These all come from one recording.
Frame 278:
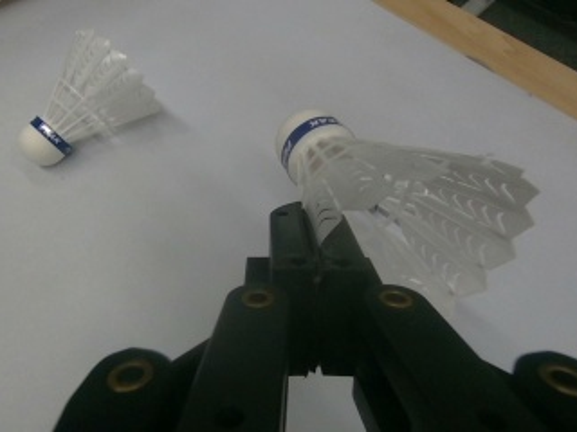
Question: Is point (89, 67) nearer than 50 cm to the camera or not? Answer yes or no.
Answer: Yes.

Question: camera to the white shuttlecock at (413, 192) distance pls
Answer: Around 13.0 cm.

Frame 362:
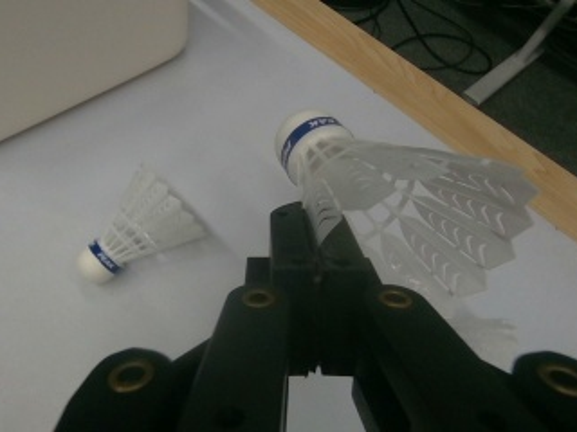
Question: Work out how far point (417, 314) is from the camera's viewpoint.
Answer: Around 6.9 cm.

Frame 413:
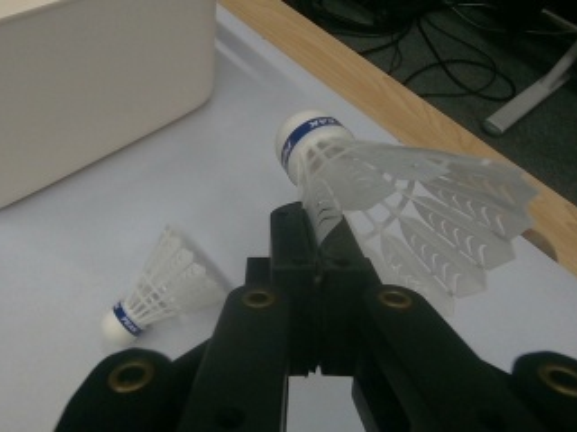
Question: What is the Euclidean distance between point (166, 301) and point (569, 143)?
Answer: Around 158.6 cm.

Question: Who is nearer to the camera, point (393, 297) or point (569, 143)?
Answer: Point (393, 297).

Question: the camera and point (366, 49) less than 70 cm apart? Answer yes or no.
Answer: No.

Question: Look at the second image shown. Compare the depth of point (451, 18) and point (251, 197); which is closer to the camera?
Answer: Point (251, 197).

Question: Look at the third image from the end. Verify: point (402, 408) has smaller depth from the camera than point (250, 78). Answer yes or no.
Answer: Yes.

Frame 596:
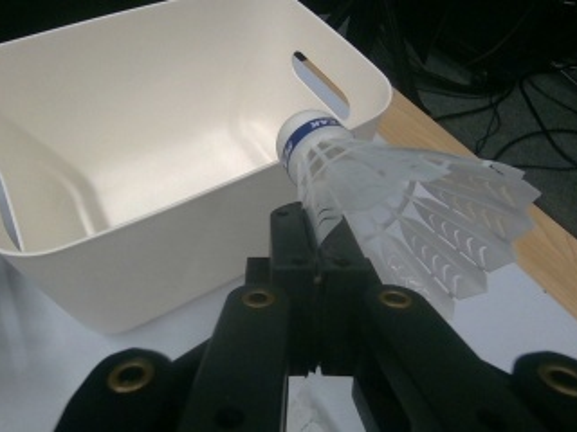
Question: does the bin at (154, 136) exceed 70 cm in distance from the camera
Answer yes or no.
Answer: No.

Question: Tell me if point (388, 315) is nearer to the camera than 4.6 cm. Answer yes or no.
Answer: No.

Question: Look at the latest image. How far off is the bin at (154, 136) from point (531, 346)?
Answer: Around 37.9 cm.

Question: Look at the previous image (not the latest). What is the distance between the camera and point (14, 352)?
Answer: Around 24.4 cm.

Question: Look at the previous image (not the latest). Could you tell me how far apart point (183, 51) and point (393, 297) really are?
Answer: Around 28.5 cm.

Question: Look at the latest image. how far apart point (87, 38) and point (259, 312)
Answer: Around 30.0 cm.

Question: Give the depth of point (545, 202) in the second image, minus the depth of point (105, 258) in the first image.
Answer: 17.5 cm.

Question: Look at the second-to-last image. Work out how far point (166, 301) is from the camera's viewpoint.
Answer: Around 24.1 cm.

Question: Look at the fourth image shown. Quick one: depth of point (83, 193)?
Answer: Around 36.1 cm.

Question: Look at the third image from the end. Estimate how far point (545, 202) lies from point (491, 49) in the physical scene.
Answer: Around 146.5 cm.

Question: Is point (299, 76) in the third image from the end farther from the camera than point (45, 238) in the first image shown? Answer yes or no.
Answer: Yes.

